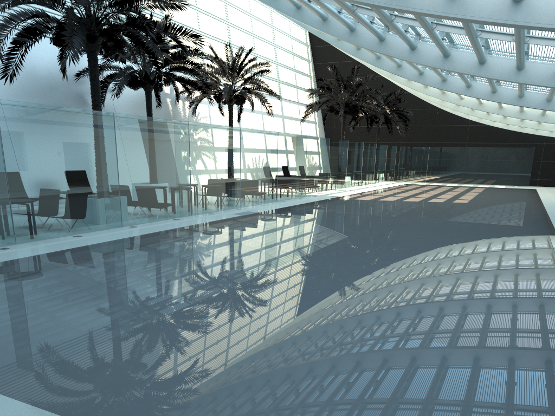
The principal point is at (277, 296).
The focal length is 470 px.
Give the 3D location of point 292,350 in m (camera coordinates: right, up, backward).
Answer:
(0.15, -0.52, -4.53)

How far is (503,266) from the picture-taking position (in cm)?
832

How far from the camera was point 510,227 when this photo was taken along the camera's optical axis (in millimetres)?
13137

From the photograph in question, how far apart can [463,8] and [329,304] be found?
5.27 m

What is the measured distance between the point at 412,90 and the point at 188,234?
24891mm

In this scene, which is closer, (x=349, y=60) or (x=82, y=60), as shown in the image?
(x=82, y=60)

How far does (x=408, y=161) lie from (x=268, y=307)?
111ft

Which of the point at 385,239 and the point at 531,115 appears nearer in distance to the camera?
the point at 385,239

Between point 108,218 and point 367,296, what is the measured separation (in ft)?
24.1

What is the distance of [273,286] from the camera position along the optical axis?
6760 mm

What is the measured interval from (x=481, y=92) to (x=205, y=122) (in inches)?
536

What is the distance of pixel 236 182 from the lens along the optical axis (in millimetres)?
16034

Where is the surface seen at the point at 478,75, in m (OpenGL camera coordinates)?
(5.41, 5.94, -12.70)

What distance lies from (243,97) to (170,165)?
1123cm

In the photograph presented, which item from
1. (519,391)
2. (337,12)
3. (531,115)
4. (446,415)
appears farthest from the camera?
(531,115)

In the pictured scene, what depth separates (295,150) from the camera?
65.0ft

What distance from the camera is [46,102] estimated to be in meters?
16.7

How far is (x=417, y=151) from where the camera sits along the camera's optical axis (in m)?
35.9

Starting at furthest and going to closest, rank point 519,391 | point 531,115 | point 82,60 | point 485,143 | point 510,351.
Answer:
point 485,143, point 531,115, point 82,60, point 510,351, point 519,391

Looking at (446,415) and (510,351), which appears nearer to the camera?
(446,415)

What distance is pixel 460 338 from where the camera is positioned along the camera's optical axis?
4.92 m

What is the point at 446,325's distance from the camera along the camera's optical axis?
208 inches

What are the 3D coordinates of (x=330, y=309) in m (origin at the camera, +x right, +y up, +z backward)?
(0.65, -0.16, -5.79)
